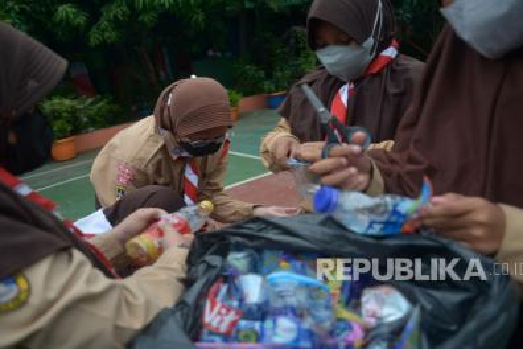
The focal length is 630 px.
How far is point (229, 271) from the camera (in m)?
1.087
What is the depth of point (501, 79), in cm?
113.0
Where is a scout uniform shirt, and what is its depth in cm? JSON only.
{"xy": [160, 169], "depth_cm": 184.4}
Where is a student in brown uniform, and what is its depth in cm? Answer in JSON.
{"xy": [177, 152], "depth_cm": 181.7}
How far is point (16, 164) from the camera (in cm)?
116.9
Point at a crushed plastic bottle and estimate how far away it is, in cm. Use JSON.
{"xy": [370, 209], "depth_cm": 103.6}
